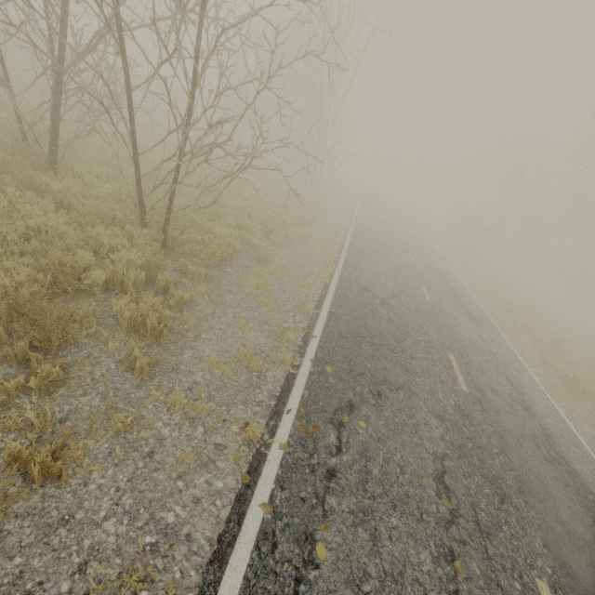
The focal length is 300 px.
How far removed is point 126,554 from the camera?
8.49 ft

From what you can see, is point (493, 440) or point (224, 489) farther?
point (493, 440)

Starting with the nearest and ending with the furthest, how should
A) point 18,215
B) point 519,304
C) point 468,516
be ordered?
point 468,516, point 18,215, point 519,304

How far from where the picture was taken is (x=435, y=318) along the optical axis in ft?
32.6

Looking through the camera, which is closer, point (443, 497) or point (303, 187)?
point (443, 497)

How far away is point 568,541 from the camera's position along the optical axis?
4426 millimetres

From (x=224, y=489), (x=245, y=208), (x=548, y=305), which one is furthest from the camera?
(x=548, y=305)

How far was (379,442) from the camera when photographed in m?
4.53

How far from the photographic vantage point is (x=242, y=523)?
3004mm

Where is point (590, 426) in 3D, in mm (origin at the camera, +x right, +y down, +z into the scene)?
(8689, 3814, 8812)

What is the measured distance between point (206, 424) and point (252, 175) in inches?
656

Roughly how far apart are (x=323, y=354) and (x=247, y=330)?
1.55 meters

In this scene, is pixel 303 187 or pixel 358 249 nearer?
pixel 358 249

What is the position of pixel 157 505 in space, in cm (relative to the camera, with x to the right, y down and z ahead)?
(-139, 207, 296)

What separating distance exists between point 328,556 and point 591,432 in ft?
32.2

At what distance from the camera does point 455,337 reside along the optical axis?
30.3ft

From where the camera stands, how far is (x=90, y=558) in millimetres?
2482

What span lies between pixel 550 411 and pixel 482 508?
18.4 feet
